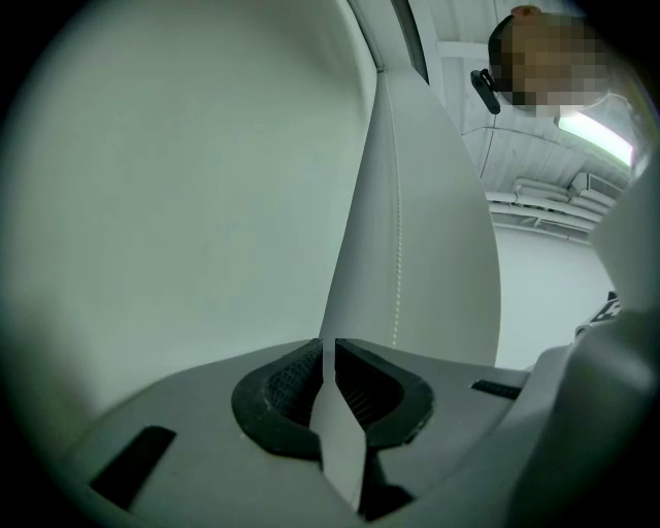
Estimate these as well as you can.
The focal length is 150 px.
Point (435,133) is at a depth of 0.219 m.
